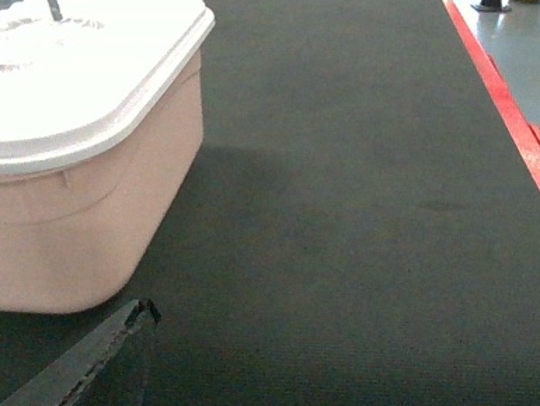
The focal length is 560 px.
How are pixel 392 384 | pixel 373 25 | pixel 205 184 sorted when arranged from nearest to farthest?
pixel 392 384, pixel 205 184, pixel 373 25

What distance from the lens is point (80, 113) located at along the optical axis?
1.108 feet

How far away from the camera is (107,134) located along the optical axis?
0.34 metres

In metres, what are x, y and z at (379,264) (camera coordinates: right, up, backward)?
(0.089, -0.050, -0.454)

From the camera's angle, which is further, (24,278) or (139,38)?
(139,38)

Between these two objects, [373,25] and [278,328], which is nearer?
[278,328]

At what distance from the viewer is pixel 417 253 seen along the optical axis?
1.516 ft

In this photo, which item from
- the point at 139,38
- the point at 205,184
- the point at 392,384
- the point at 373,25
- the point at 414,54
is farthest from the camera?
the point at 373,25

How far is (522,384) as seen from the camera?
365 mm

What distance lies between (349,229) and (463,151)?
20.1 cm

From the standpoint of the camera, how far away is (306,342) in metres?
0.40

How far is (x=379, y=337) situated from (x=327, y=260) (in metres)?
0.09

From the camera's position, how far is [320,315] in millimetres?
414

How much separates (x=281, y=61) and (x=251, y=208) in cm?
42.5

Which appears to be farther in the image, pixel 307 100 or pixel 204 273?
pixel 307 100

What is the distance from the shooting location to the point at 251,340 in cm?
40.4

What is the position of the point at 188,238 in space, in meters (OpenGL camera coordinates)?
(-0.069, -0.030, -0.499)

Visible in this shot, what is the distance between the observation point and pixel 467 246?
467 millimetres

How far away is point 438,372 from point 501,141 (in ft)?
1.14

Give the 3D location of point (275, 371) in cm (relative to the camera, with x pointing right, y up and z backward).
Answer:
(0.4, -11.5, -38.9)

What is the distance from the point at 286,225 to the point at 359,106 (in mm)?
288

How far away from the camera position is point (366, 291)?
0.43m

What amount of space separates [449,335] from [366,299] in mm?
65
